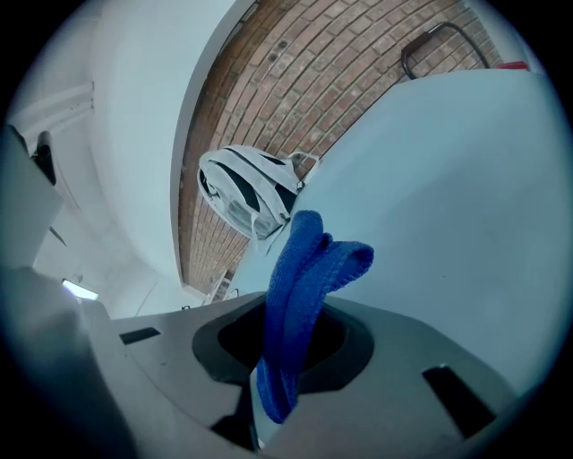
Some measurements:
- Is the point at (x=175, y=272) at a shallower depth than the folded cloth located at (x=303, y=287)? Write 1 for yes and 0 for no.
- 0
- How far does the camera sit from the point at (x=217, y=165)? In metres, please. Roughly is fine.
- 0.41 metres
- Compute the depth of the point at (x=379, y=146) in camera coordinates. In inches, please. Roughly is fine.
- 9 inches
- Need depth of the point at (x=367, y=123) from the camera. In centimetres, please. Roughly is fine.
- 34 centimetres
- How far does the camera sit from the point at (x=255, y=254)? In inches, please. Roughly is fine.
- 23 inches
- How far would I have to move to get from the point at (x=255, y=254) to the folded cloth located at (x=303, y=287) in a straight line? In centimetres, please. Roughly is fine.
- 53 centimetres
